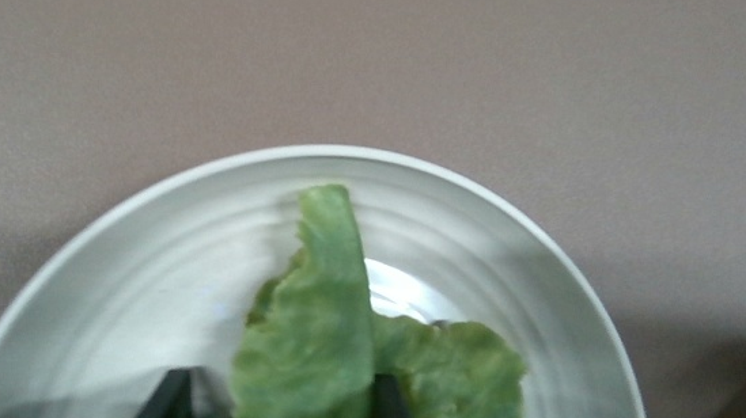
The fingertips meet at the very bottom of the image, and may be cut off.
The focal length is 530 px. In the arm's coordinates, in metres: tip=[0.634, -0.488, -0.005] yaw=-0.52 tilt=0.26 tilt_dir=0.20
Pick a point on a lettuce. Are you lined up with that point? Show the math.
Lettuce: pixel (313, 348)
Spot straight below the gripper: (282, 415)
Offset right in the image ≈ 0.004 m
Offset up in the image ≈ 0.025 m
Image right, in the arm's axes = (cos(yaw), sin(yaw)) = (cos(-0.52), sin(-0.52)) = (0.868, -0.497)
Image up, in the arm's axes = (-sin(yaw), cos(yaw)) = (0.497, 0.868)
Move = offset right × image right + offset up × image up = 0.004 × (0.868, -0.497) + 0.025 × (0.497, 0.868) = (0.016, 0.020) m
Goal = tip + move = (0.634, -0.488) + (0.016, 0.020) = (0.650, -0.468) m
Distance to move = √(0.016² + 0.020²) = 0.026 m
Lined up (within 0.02 m)? 0.026 ≥ 0.02, so no
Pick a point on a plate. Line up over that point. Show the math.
Plate: pixel (122, 292)
Spot straight below the gripper: (282, 415)
Offset right in the image ≈ -0.047 m
Offset up in the image ≈ 0.040 m
Image right, in the arm's axes = (cos(yaw), sin(yaw)) = (cos(-0.52), sin(-0.52)) = (0.868, -0.497)
Image up, in the arm's axes = (-sin(yaw), cos(yaw)) = (0.497, 0.868)
Move = offset right × image right + offset up × image up = -0.047 × (0.868, -0.497) + 0.040 × (0.497, 0.868) = (-0.021, 0.058) m
Goal = tip + move = (0.634, -0.488) + (-0.021, 0.058) = (0.613, -0.430) m
Distance to move = √((-0.021)² + 0.058²) = 0.062 m
Lined up before moving (within 0.02 m)? 0.062 ≥ 0.02, so no
